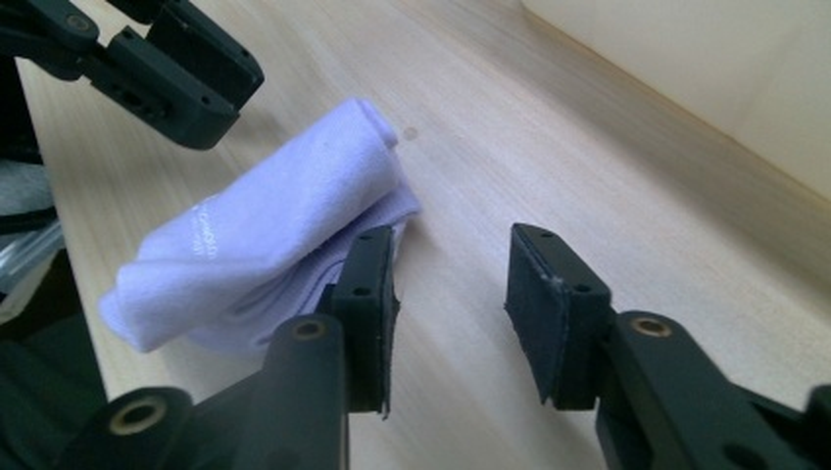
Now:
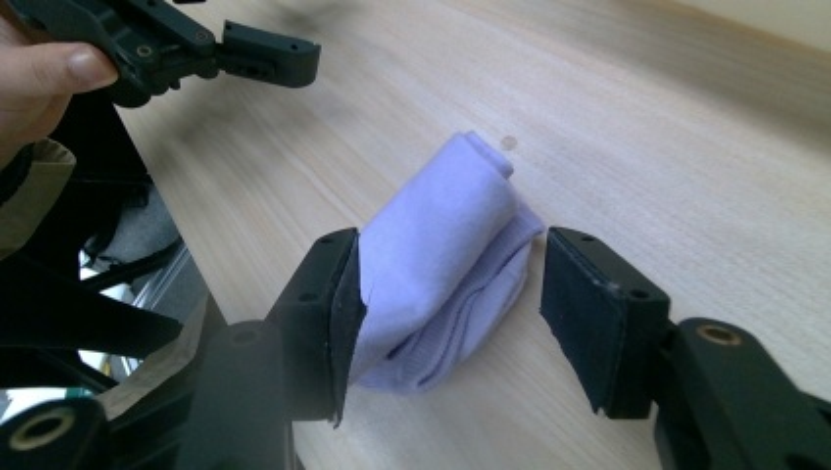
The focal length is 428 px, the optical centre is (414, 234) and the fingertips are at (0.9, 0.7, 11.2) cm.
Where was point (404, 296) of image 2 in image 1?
[261, 245]
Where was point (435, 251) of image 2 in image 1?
[300, 203]
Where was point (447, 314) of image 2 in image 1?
[307, 278]
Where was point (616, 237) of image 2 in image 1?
[487, 235]
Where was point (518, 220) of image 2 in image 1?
[396, 196]
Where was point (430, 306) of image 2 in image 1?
[283, 257]
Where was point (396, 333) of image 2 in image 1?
[241, 280]
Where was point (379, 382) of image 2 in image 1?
[215, 338]
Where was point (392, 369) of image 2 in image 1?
[237, 326]
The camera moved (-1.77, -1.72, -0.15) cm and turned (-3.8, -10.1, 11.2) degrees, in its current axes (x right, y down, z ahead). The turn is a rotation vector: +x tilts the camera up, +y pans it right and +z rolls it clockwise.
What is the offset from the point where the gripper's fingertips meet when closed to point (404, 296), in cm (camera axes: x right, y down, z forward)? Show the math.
In image 1: (261, 245)
Lens distortion: small
With the camera's turn undone = (261, 245) rotated by (3.8, 10.1, -11.2) degrees = (344, 238)
Shift in x = 344 − 404 = -60 px
Pixels from centre = 344 − 414 = -70 px
Depth = (focal length × move right − pixels from centre × move ahead) / shift = (428 × (-1.77) − (-70) × (-0.15)) / (-60) = (-757.56 − 10.5) / (-60) = -768.06 / (-60) = 12.8 cm
Right of the camera = (x − centre x) × depth / focal length = (404 − 414) × 12.8 / 428 = -0.3 cm
Down from the camera = (y − centre y) × depth / focal length = (296 − 234) × 12.8 / 428 = 1.9 cm
Offset = (right, down, depth) − fingertips = (-0.3, 1.9, 12.8) − (0.9, 0.7, 11.2) = (-1.2, 1.2, 1.6) cm
Would closing now pinch that exact spot? maybe
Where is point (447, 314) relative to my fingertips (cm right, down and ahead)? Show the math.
In image 1: (307, 278)
Lens distortion: small
With the camera's turn undone = (307, 278) rotated by (3.8, 10.1, -11.2) degrees = (392, 261)
Shift in x = 392 − 447 = -55 px
Pixels from centre = 392 − 414 = -22 px
Depth = (focal length × move right − pixels from centre × move ahead) / shift = (428 × (-1.77) − (-22) × (-0.15)) / (-55) = (-757.56 − 3.3) / (-55) = -760.86 / (-55) = 13.8 cm
Right of the camera = (x − centre x) × depth / focal length = (447 − 414) × 13.8 / 428 = 1.1 cm
Down from the camera = (y − centre y) × depth / focal length = (314 − 234) × 13.8 / 428 = 2.6 cm
Offset = (right, down, depth) − fingertips = (1.1, 2.6, 13.8) − (0.9, 0.7, 11.2) = (0.2, 1.9, 2.6) cm
Would closing now pinch that exact spot? no
